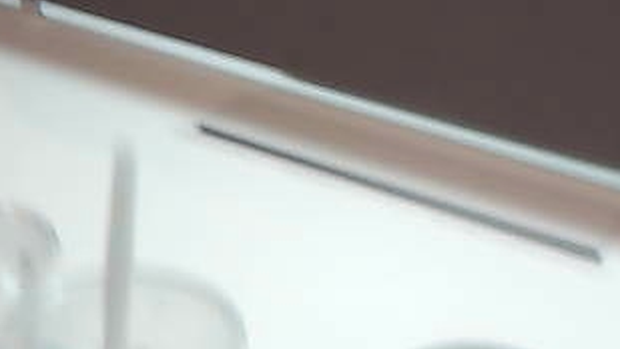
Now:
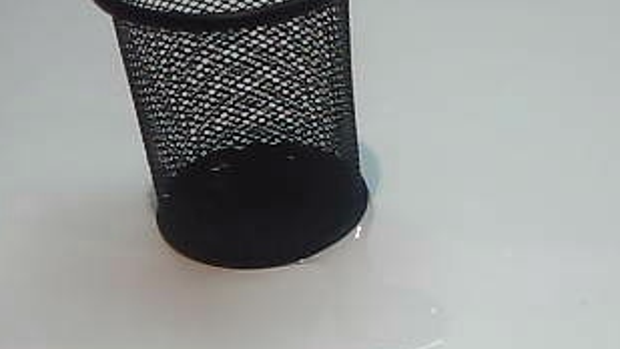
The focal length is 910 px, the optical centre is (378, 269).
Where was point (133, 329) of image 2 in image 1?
out of view
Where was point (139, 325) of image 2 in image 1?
out of view
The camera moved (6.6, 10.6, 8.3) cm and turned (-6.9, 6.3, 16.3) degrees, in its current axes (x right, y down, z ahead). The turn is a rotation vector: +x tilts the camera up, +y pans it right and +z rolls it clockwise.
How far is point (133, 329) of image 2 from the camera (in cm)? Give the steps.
Match in image 1: out of view, so can't triangulate
Estimated depth ≈ 31.2 cm
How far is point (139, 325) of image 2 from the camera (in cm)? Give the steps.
Match in image 1: out of view, so can't triangulate
Estimated depth ≈ 31.3 cm
